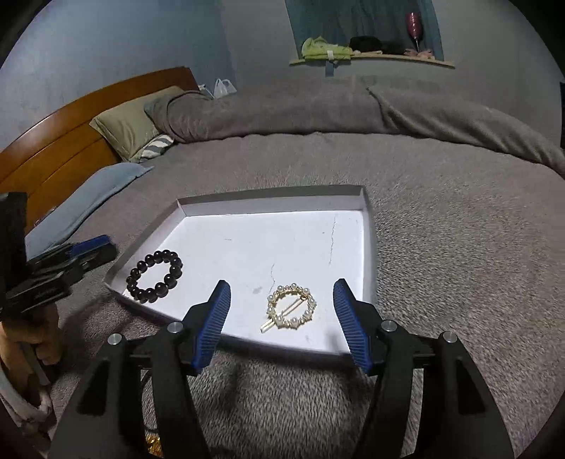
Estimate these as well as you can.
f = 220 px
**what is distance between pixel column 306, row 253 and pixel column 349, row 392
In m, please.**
Just about 0.142m.

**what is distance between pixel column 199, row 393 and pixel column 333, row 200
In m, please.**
Just about 0.244m.

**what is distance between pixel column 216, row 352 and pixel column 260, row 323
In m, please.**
Just about 0.044m.

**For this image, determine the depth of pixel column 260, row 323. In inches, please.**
The camera is 6.7in from pixel column 260, row 323.

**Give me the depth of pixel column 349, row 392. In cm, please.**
Close to 10.6cm.

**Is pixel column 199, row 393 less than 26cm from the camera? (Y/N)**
Y

